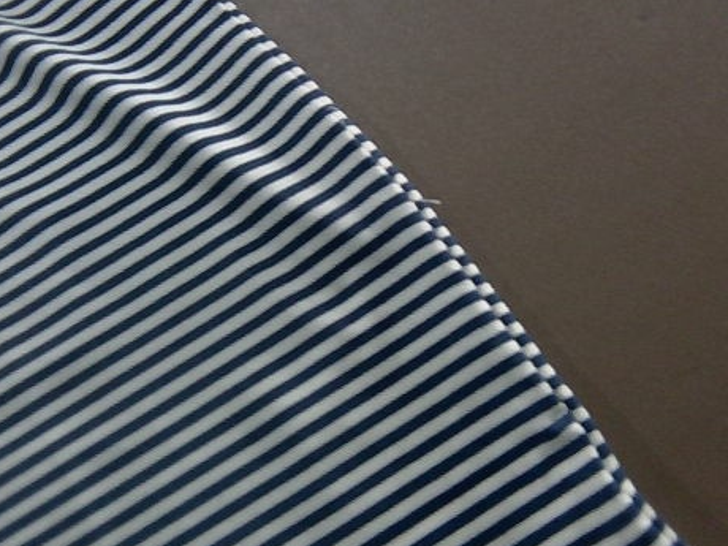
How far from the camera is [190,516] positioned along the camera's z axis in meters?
0.188

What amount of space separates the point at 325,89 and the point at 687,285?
0.112m

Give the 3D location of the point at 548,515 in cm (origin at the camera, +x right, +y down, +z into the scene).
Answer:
(4.4, 5.8, 18.0)

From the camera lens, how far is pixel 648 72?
0.664 ft

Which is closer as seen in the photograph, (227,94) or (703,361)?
(703,361)

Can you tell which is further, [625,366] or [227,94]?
[227,94]

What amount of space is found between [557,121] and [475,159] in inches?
0.99

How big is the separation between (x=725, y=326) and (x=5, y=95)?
0.698 ft

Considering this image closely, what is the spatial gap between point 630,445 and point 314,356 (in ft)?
0.268

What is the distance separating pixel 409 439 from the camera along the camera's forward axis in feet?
0.612

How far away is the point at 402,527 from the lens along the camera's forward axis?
0.182m

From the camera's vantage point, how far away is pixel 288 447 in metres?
0.189

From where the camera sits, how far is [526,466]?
0.182 meters

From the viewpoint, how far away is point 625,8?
20.7cm

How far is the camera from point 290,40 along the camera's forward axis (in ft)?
0.702

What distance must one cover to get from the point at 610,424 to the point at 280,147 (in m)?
0.114

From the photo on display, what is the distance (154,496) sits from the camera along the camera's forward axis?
0.623 feet

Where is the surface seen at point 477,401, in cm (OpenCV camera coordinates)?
(2.8, 3.2, 18.6)

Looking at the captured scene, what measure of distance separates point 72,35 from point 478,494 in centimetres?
17.6

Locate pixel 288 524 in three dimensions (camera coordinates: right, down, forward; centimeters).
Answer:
(-1.9, 6.2, 18.5)
